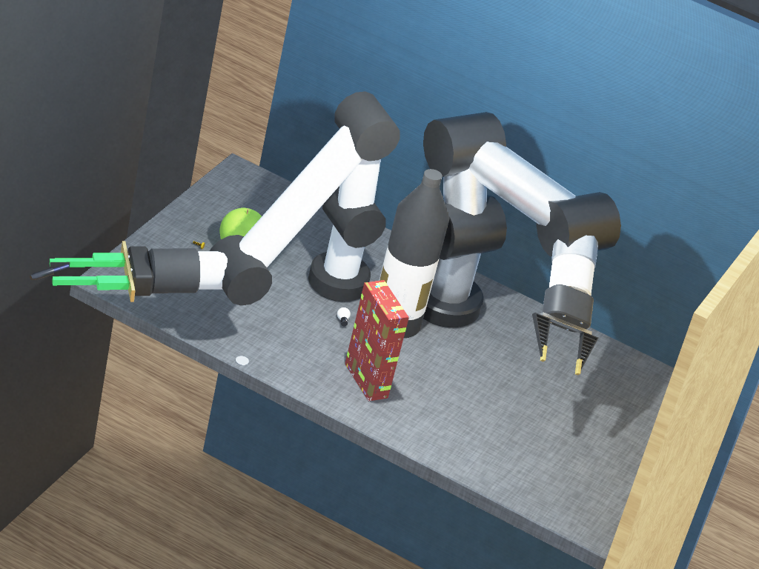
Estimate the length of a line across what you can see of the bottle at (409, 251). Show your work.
Physical size ≈ 8.5 cm
Opposite edges: (388, 246), (438, 258)
Apparent size = √((438 - 388)² + (258 - 246)²) = 51 px
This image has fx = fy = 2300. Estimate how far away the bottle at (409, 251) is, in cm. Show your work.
Distance = focal length × physical size / apparent size = 2300 × 8.5 / 51 = 383.3 cm
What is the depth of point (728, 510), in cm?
502.2
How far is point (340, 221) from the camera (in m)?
3.838
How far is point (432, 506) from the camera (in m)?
4.603
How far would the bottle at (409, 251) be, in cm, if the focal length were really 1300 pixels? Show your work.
Distance = focal length × physical size / apparent size = 1300 × 8.5 / 51 = 216.7 cm
